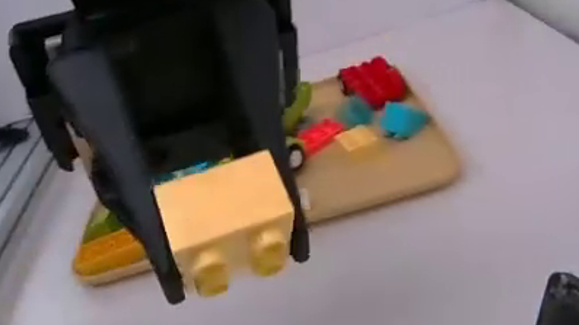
Gripper aimed at the rounded yellow brick at (269, 245), within 0.045 m? Reply YES or NO.
YES
gap between jaw tips and the block at (226, 214)? (Unit: meters) No need to be exact. Digits only.
0.05
Please estimate how far the rounded yellow brick at (269, 245) lies ahead of the gripper tips along its pointing axis. (Unit: meters) No need to be exact. Digits only.
0.04
